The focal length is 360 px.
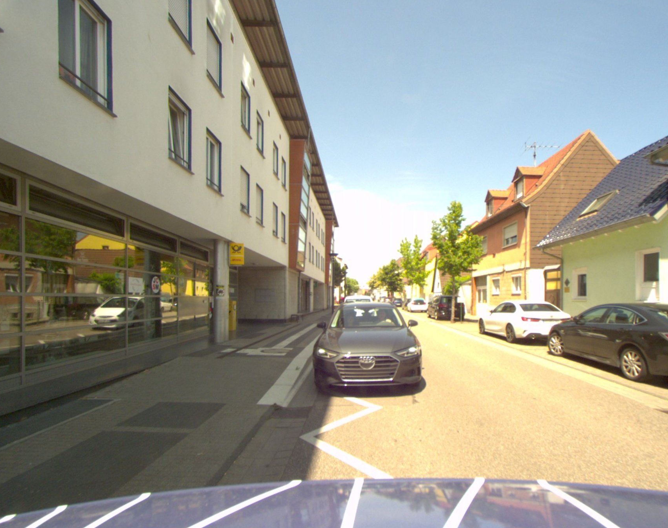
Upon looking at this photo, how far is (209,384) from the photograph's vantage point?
21.1 feet

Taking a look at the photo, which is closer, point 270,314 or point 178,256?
point 178,256

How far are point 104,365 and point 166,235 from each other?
11.6 ft

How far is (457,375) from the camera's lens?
7.20 meters

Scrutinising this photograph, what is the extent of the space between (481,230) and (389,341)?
23742 millimetres

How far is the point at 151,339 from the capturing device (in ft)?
34.4

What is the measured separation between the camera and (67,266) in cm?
643

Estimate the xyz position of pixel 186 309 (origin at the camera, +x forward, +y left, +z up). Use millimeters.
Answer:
(10913, 4341, -1384)

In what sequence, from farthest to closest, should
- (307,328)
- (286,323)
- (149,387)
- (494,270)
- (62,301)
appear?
(494,270) > (286,323) > (307,328) > (62,301) > (149,387)

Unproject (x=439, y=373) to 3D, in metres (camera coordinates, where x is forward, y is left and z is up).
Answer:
(7.36, -2.30, -2.36)

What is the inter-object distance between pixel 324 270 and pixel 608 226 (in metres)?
27.2

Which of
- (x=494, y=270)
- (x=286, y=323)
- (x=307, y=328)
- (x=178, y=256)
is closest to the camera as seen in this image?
(x=178, y=256)

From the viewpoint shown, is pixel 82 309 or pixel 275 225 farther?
pixel 275 225

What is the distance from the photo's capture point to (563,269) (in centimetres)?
1616

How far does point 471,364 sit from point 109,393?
7340 millimetres

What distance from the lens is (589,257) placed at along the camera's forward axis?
14453 millimetres

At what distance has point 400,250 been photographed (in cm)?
3937

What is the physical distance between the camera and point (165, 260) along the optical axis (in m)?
9.82

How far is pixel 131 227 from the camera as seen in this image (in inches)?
323

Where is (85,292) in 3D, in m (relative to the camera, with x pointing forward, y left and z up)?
(7.24, 4.75, -0.58)

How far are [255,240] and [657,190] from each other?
558 inches

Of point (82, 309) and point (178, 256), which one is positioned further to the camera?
point (178, 256)

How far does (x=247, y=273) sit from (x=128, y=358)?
38.3 ft
